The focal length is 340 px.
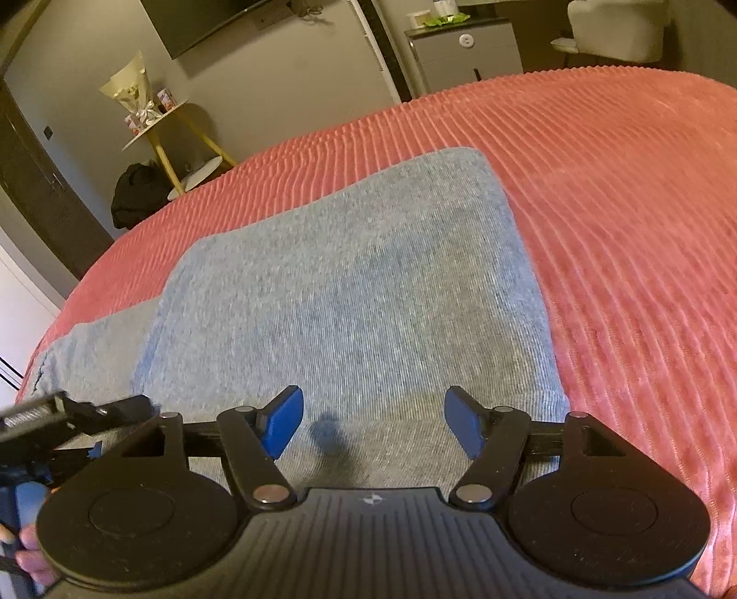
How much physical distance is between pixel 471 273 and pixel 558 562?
0.500 ft

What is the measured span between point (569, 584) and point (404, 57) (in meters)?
1.674

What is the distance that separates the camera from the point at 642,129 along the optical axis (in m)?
0.247

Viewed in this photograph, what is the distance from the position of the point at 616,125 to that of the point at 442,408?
1.177 feet

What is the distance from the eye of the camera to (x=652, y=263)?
0.542 ft

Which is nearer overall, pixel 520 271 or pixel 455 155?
pixel 520 271

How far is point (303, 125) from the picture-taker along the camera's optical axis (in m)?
1.692

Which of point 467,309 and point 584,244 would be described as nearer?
point 467,309

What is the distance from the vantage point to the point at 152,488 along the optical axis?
52 millimetres

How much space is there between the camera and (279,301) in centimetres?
22.4

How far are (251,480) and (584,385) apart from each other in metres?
0.152

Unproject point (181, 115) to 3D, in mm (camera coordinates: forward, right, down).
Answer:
(1499, -1086, -1135)

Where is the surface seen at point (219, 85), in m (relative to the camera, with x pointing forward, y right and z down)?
(1.474, -0.855, -1.284)

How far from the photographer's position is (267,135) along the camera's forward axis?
68.09 inches

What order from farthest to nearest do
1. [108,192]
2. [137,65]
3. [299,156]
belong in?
[108,192] > [137,65] > [299,156]

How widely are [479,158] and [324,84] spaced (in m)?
1.728

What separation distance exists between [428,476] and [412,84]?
1599mm

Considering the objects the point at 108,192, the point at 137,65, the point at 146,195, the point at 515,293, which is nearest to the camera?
the point at 515,293

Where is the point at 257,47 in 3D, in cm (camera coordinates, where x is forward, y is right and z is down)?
(132.8, -60.8, -140.4)

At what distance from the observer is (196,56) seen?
131.6cm

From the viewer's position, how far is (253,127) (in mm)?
1686

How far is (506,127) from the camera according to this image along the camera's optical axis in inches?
12.66

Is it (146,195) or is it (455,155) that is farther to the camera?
(146,195)
